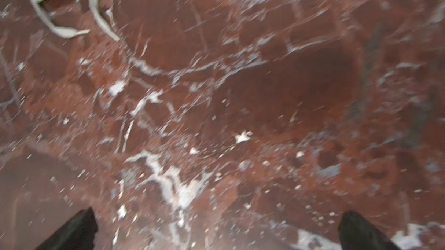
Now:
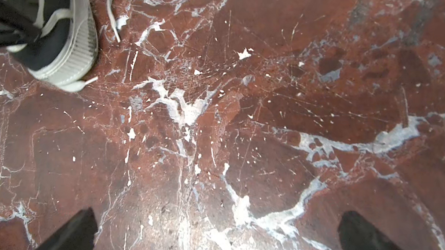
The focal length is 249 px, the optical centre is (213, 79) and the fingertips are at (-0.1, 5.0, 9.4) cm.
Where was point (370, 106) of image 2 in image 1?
[369, 208]
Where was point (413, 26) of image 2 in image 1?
[411, 128]
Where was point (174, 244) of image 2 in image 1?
out of view
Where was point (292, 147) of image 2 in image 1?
[290, 246]
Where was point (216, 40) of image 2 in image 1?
[214, 119]
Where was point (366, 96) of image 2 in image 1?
[365, 197]
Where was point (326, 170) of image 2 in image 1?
out of view
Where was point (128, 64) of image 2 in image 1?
[122, 134]
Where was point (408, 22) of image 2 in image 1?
[405, 123]
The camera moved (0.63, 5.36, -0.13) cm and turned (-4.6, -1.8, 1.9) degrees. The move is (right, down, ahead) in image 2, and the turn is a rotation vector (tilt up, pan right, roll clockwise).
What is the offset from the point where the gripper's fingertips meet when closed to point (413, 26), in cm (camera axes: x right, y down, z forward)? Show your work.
Match in image 1: (411, 128)
Lens distortion: small, but non-square pixels can throw off triangulation
Depth: about 19.2 cm
Right of the camera: about 15.5 cm
Down from the camera: about -3.8 cm
Offset = (right, down, depth) - fingertips = (15.5, -3.8, 19.2) - (-0.1, 5.0, 9.4) = (15.6, -8.8, 9.8) cm
Between the fingers? no
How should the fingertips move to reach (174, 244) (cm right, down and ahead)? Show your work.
Match in image 1: out of view, so can't triangulate
Depth: about 23.1 cm
Right of the camera: about -3.7 cm
Down from the camera: about 14.3 cm
Offset = (right, down, depth) - fingertips = (-3.7, 14.3, 23.1) - (-0.1, 5.0, 9.4) = (-3.6, 9.3, 13.7) cm
Between the fingers? no
